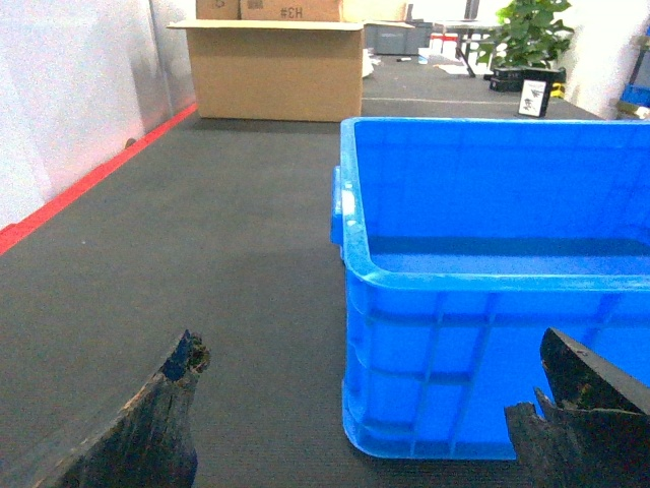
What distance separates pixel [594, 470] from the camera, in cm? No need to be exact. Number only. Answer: 9
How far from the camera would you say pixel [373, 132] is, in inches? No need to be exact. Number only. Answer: 19
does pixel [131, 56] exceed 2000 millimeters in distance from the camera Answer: No
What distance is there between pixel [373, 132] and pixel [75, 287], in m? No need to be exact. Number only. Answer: 0.40
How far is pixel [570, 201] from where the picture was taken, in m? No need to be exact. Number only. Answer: 0.54
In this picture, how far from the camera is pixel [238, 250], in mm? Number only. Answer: 567
